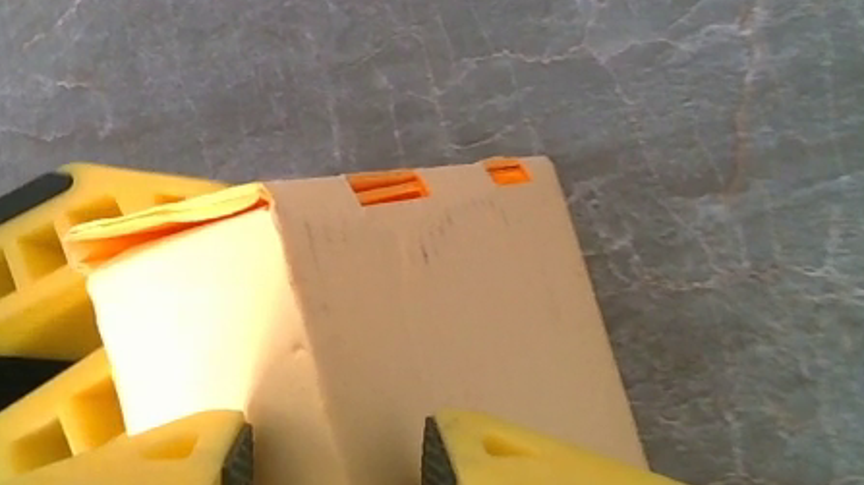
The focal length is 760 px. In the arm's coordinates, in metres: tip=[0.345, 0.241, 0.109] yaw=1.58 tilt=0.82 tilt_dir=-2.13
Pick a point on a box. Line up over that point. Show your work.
Box: pixel (430, 302)
Spot straight below the gripper: (482, 376)
Gap right in the picture ≈ -0.002 m
Gap up in the picture ≈ 0.013 m
Picture right, in the arm's axes = (cos(yaw), sin(yaw)) = (cos(1.58), sin(1.58)) = (-0.009, 1.000)
Picture up, in the arm's axes = (-sin(yaw), cos(yaw)) = (-1.000, -0.009)
Move = gap right × picture right + gap up × picture up = -0.002 × (-0.009, 1.000) + 0.013 × (-1.000, -0.009) = (-0.013, -0.002) m
Goal = tip + move = (0.345, 0.241) + (-0.013, -0.002) = (0.332, 0.239) m
Length of the move = √((-0.013)² + (-0.002)²) = 0.013 m
Lined up to begin with (within 0.02 m)? 0.013 < 0.02, so yes
